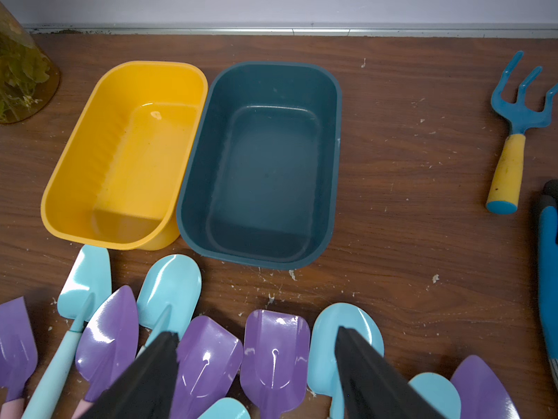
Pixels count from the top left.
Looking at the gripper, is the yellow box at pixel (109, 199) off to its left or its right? left
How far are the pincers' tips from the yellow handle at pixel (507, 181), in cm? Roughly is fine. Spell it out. thirty-six centimetres
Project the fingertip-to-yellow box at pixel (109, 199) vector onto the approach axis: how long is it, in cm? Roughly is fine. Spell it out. twenty-five centimetres
